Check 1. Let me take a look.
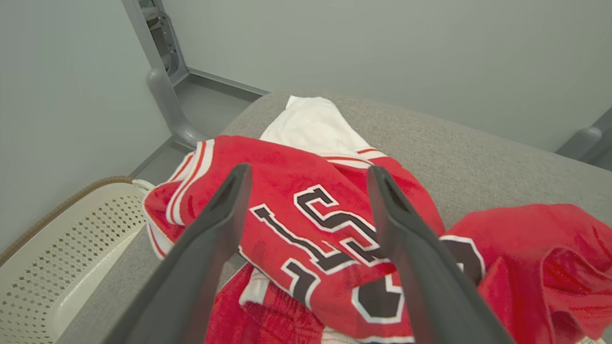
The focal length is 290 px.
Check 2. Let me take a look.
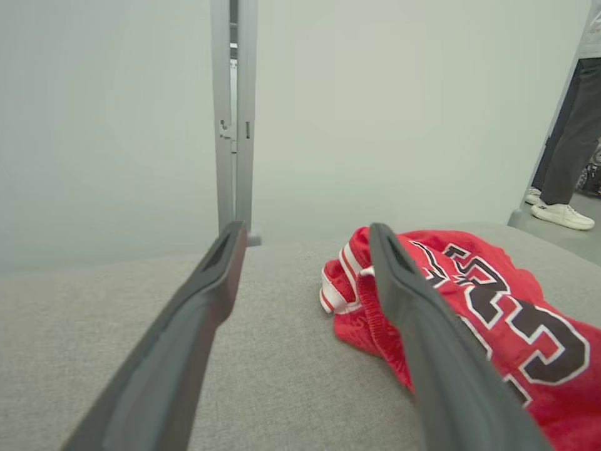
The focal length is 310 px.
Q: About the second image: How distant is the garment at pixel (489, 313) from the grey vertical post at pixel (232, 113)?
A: 572 mm
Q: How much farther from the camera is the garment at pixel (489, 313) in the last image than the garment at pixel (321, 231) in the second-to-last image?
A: 31 mm
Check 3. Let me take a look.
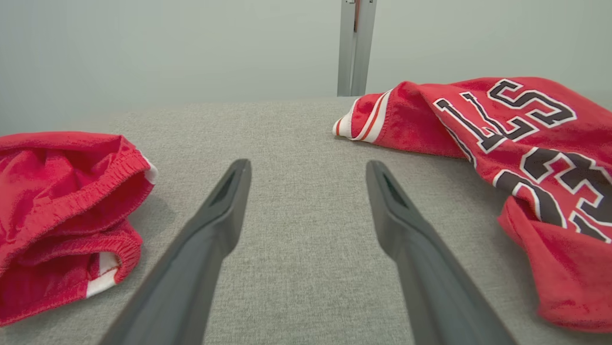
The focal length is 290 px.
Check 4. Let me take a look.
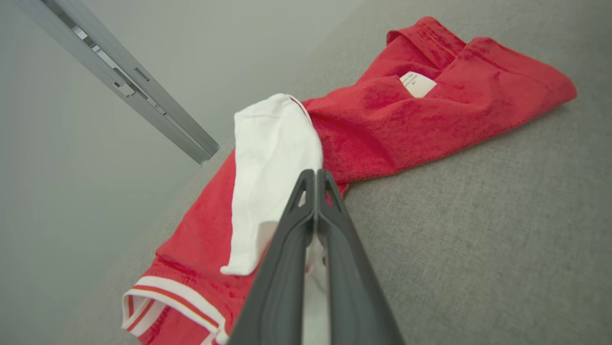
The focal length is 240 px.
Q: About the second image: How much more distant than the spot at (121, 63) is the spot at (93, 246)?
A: 120 mm
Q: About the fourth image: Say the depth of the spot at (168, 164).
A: 592 mm
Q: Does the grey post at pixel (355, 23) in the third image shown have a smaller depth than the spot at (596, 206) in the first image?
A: No
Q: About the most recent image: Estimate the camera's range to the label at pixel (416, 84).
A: 221 mm
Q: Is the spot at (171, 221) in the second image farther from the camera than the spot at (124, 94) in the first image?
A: Yes
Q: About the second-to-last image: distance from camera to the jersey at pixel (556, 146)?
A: 222 mm
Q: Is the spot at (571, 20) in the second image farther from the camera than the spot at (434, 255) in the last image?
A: Yes
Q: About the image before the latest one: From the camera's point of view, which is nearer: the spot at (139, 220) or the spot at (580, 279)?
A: The spot at (580, 279)
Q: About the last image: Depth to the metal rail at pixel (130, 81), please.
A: 500 mm
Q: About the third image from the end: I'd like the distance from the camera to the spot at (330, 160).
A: 736 mm
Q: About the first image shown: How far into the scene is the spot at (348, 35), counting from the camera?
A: 552 mm
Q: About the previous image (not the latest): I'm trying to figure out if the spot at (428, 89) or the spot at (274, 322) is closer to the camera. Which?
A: The spot at (274, 322)
